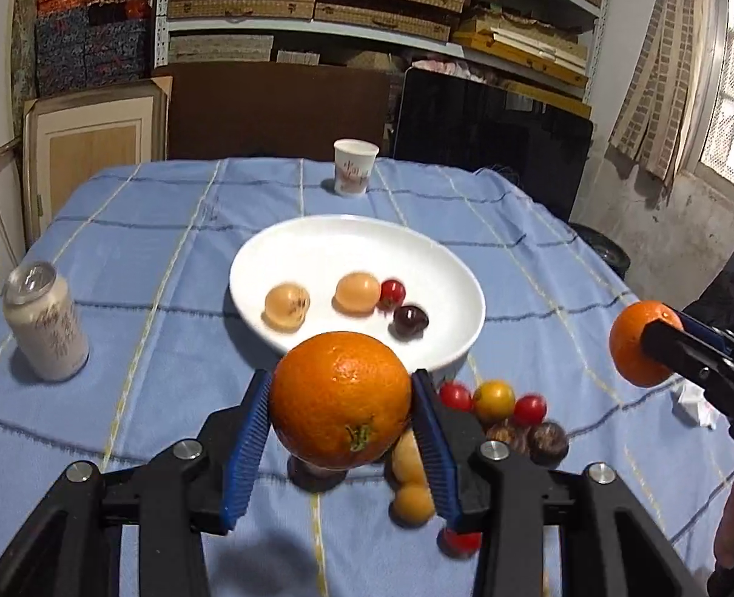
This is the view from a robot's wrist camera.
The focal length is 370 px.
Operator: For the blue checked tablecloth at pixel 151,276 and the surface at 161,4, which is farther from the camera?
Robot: The surface at 161,4
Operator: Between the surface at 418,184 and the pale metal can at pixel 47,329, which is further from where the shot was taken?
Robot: The surface at 418,184
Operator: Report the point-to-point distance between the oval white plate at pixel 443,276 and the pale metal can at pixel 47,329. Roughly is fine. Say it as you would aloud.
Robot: Sixteen inches
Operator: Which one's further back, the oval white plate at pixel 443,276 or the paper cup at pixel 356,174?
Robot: The paper cup
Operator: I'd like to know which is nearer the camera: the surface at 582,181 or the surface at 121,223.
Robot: The surface at 121,223
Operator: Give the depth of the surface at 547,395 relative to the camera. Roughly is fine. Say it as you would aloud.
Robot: Thirteen inches
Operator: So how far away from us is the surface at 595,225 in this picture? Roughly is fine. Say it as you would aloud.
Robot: Sixty-four inches
